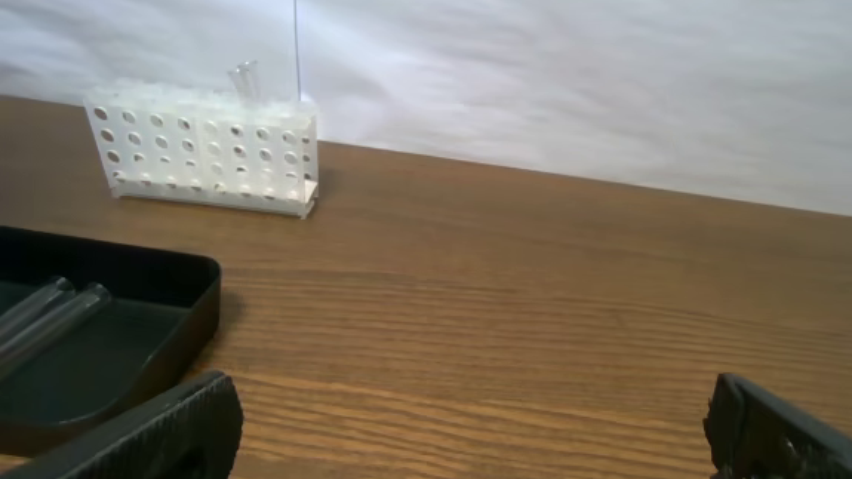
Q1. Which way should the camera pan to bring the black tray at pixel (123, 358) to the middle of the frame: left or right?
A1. left

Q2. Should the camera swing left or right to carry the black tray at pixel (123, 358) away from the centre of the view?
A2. right

